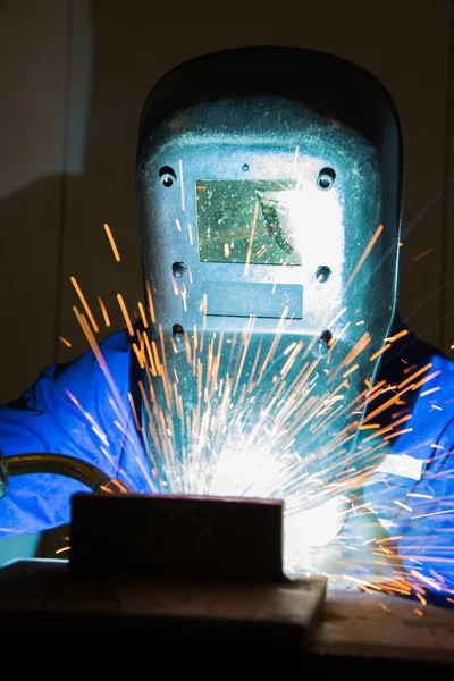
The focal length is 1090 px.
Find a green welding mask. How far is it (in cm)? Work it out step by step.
Position in the image: (267, 268)
Endpoints: (257, 496), (277, 47)
Apparent span = √((277 - 257)² + (496 - 47)²) = 449 px
True span ≈ 37.0 cm
Distance = focal length · true span / apparent span = 1090 · 37.0 / 449 = 89.8 cm
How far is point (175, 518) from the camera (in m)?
0.756
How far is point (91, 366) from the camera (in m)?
1.165
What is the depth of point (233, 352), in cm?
89.0
